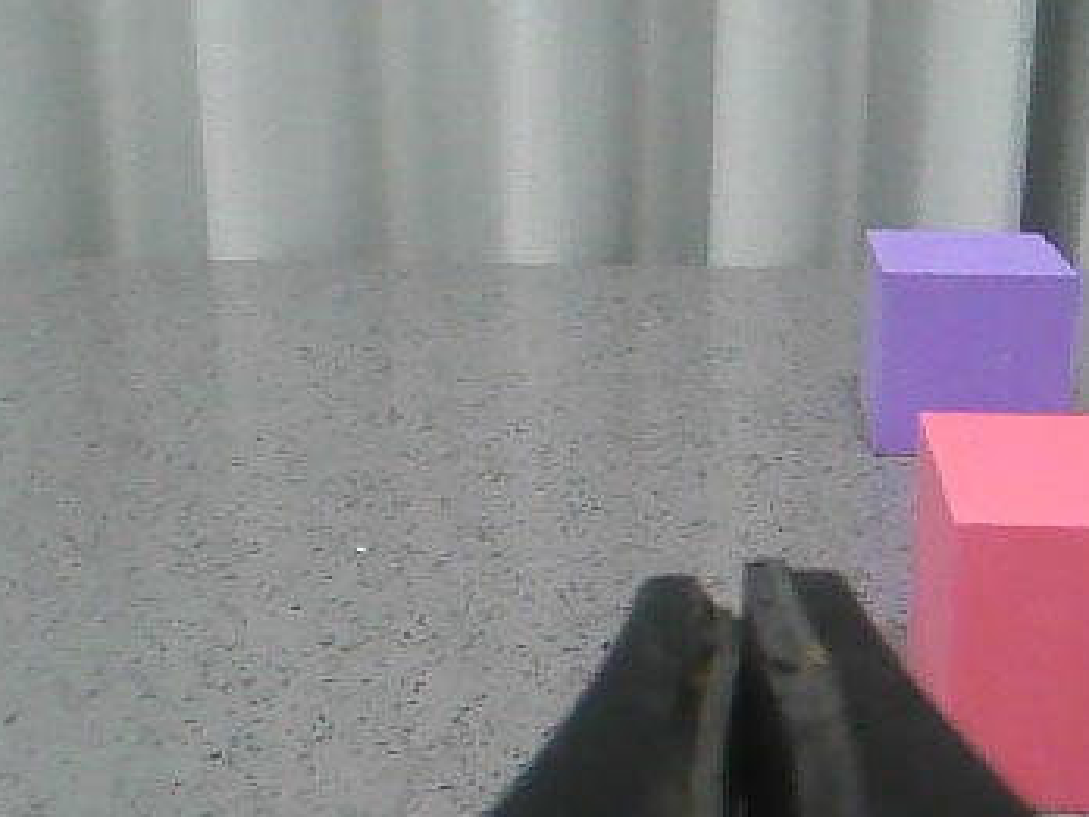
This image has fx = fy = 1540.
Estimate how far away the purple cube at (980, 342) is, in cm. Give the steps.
Real size ≈ 6.4 cm
Endpoints: (865, 340), (1075, 345)
Apparent size = sqrt((1075 - 865)^2 + (345 - 340)^2) = 210 px
Depth = focal length * real size / apparent size = 1540 * 6.4 / 210 = 46.9 cm
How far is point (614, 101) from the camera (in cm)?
70.6
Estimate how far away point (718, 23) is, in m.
0.68
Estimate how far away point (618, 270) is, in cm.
70.0
